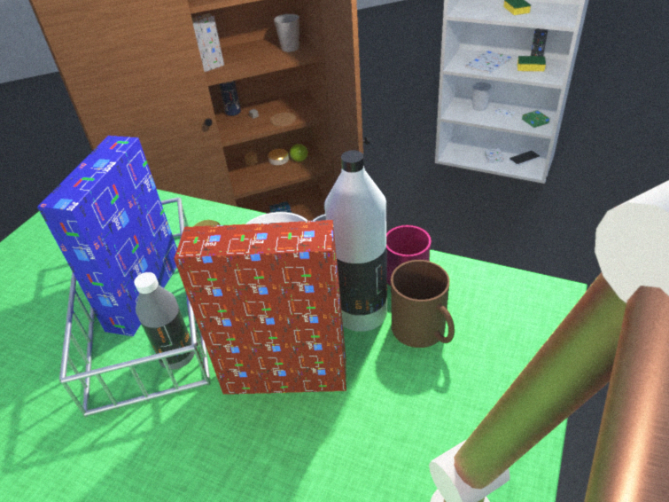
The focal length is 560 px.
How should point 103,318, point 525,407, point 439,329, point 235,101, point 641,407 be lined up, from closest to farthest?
point 641,407 < point 525,407 < point 439,329 < point 103,318 < point 235,101

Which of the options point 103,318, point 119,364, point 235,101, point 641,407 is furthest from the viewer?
point 235,101

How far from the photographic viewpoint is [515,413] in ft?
1.388

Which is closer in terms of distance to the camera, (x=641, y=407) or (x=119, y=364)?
(x=641, y=407)

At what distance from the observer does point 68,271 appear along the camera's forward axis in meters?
1.092

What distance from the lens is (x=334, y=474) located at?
74.9cm

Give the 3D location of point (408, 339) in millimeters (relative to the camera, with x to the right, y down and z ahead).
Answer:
(118, 140, 887)

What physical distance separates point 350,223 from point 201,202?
0.556 meters

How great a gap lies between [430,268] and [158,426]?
1.560 feet

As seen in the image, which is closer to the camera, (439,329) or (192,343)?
(192,343)

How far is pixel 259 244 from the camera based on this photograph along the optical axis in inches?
26.48

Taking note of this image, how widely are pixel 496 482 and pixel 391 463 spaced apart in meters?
0.201

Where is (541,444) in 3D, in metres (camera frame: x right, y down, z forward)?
(0.281, 0.263, 0.760)

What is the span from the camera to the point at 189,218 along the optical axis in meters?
1.189

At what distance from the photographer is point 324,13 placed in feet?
6.067

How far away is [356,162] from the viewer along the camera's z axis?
0.743 m

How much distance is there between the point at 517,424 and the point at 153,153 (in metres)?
1.821

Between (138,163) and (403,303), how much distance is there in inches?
19.04

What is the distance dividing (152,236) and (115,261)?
0.110 meters

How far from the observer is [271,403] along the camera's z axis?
83.8cm

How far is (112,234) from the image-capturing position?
870 mm

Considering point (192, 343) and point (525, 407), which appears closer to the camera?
point (525, 407)

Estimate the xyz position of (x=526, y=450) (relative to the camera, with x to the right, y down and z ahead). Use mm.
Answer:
(160, 165, 465)
